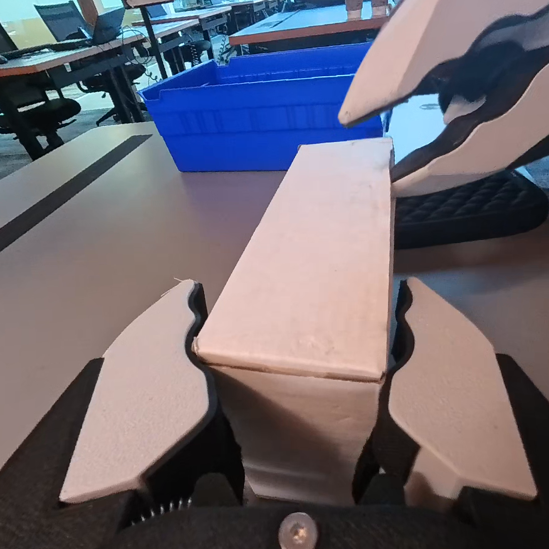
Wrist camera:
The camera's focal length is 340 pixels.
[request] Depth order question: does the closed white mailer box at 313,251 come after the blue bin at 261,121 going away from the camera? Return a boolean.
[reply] False
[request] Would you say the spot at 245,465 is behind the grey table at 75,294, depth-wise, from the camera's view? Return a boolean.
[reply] False
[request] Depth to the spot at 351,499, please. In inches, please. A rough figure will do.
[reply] About 5 in
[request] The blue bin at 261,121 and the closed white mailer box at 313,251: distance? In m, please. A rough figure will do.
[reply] About 0.35 m
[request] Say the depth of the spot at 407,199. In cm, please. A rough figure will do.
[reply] About 30 cm
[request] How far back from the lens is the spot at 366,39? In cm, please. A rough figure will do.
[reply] About 161 cm
